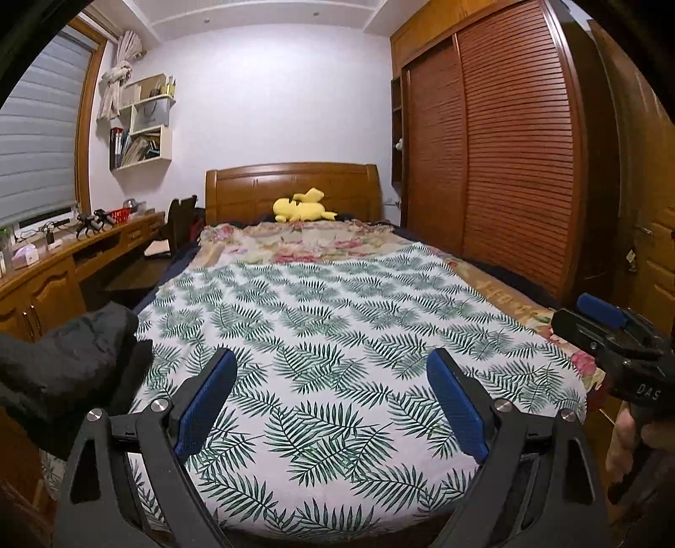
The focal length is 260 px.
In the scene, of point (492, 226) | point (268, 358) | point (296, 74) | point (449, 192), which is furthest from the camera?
point (296, 74)

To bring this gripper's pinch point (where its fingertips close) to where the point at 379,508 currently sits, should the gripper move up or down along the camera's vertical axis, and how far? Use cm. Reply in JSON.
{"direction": "down", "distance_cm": 24.4}

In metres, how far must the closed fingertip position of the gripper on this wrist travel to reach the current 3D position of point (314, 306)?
0.637

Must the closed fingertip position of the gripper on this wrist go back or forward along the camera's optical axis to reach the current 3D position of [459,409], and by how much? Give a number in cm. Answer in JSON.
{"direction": "back", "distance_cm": 4.6}

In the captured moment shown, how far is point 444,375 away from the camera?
3.99 inches

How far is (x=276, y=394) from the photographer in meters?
0.430

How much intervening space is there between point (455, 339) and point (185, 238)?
1473mm

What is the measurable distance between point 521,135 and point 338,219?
131.0 centimetres

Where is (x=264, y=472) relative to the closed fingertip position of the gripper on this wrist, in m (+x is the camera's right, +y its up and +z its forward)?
(-0.089, -0.215, 0.145)

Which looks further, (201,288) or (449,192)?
(449,192)

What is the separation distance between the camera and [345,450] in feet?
1.049

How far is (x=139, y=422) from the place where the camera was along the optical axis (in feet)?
0.202

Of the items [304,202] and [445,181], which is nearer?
[445,181]

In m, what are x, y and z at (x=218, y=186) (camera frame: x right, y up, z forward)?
(-0.857, 0.761, 1.757)

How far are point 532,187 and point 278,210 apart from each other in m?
1.527

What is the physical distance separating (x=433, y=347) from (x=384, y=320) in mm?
164

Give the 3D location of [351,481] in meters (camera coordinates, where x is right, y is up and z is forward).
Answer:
(0.026, -0.255, 0.270)

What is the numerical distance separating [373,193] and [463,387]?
6.967ft

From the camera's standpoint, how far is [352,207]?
201.2cm

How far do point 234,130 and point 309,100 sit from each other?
640 millimetres

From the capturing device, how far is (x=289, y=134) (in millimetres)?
1782

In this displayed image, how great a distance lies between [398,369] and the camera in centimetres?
49.7

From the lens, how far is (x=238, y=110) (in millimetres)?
1607

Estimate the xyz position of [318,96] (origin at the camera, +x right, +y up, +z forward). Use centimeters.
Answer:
(-10.1, 152.3, 169.3)

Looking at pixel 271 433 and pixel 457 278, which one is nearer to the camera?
pixel 271 433

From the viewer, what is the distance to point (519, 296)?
71.1cm

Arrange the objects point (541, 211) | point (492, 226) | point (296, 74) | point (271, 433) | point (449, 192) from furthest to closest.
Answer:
1. point (296, 74)
2. point (449, 192)
3. point (492, 226)
4. point (541, 211)
5. point (271, 433)
